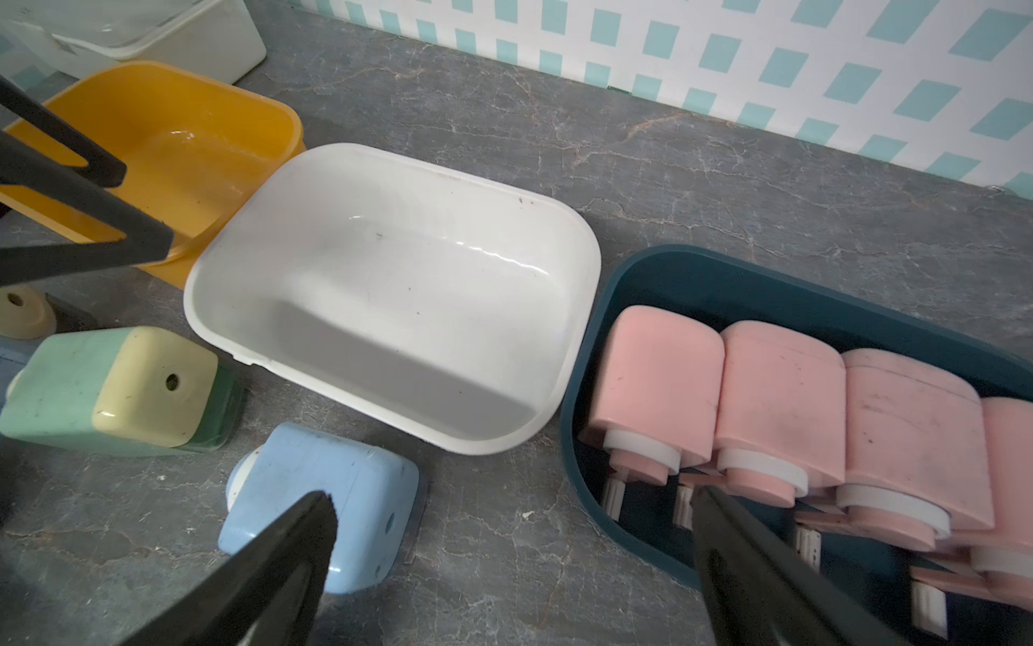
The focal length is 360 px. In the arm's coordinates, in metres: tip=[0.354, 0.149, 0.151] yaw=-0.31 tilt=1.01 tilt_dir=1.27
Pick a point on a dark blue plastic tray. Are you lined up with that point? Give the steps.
Dark blue plastic tray: pixel (683, 279)
Where the gripper would land if lowered vertically: (515, 535)
Error right in the picture ≈ 0.114 m
Error up in the picture ≈ 0.137 m
Picture right, in the arm's axes = (cos(yaw), sin(yaw)) = (cos(-0.31), sin(-0.31)) = (0.952, -0.305)
Picture up, in the arm's axes = (-sin(yaw), cos(yaw)) = (0.305, 0.952)
Move = error right * picture right + error up * picture up = 0.114 * (0.952, -0.305) + 0.137 * (0.305, 0.952) = (0.150, 0.096) m
New position = tip + move = (0.354, 0.149) + (0.150, 0.096) = (0.504, 0.245) m
Length of the move = sqrt(0.150^2 + 0.096^2) = 0.178 m
Lined up (within 0.02 m)? 0.178 >= 0.02, so no
